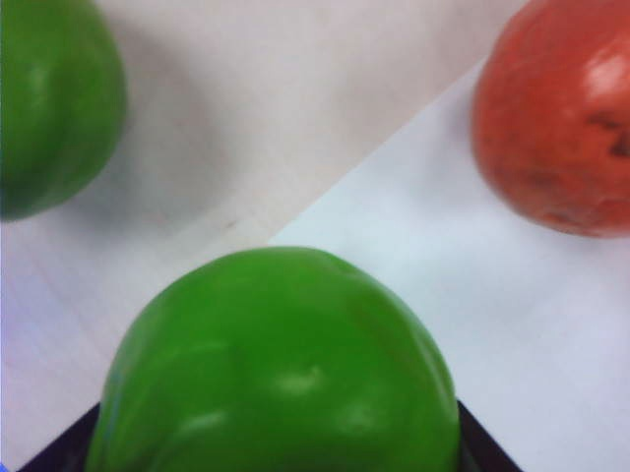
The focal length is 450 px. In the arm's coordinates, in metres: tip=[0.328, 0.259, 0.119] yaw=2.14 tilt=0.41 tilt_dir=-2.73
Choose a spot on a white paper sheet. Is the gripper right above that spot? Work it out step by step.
White paper sheet: pixel (522, 302)
Where the gripper would land: (287, 296)
Gap right in the image: about 0.096 m
Gap up in the image: about -0.002 m
Image right, in the arm's axes = (cos(yaw), sin(yaw)) = (cos(2.14), sin(2.14)) = (-0.539, 0.842)
Image up, in the arm's axes = (-sin(yaw), cos(yaw)) = (-0.842, -0.539)
Move = gap right * image right + gap up * image up = 0.096 * (-0.539, 0.842) + (-0.002) * (-0.842, -0.539) = (-0.050, 0.082) m
Goal = tip + move = (0.328, 0.259) + (-0.050, 0.082) = (0.278, 0.341) m
Distance to move = sqrt((-0.050)^2 + 0.082^2) = 0.096 m
Lined up (within 0.02 m)? 0.096 >= 0.02, so no
